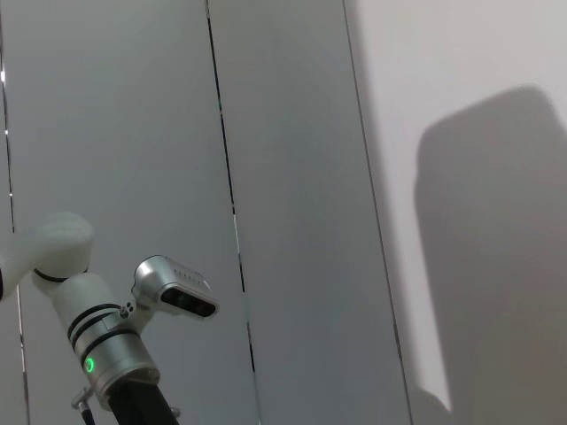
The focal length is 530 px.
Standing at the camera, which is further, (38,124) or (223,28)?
(223,28)

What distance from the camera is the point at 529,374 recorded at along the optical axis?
0.598 m

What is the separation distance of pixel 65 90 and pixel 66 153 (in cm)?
11.7

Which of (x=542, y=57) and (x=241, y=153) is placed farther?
(x=241, y=153)

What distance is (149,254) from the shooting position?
1001 millimetres

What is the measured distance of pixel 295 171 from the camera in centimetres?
93.1

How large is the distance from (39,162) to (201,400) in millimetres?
517

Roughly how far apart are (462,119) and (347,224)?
0.815 ft

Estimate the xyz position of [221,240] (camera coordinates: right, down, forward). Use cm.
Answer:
(-13.6, 5.4, 107.9)

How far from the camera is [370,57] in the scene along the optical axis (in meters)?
0.772

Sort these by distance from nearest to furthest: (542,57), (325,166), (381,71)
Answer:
(542,57) < (381,71) < (325,166)

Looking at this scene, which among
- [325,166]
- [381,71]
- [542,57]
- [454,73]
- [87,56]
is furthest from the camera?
[87,56]

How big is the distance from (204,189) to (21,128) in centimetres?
33.8

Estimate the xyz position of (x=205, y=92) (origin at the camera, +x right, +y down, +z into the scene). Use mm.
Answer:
(-174, -253, 1120)

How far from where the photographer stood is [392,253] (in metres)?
0.754

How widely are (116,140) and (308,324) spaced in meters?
0.491

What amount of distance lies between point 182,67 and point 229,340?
1.836 ft

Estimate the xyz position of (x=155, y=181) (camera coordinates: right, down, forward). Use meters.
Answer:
(-0.257, -0.061, 1.030)

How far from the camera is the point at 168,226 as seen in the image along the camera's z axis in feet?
3.373

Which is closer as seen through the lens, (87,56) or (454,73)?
(454,73)

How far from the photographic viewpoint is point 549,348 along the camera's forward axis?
0.578 metres

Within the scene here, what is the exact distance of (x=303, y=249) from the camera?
922 mm

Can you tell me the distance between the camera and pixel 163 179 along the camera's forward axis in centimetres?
103.9
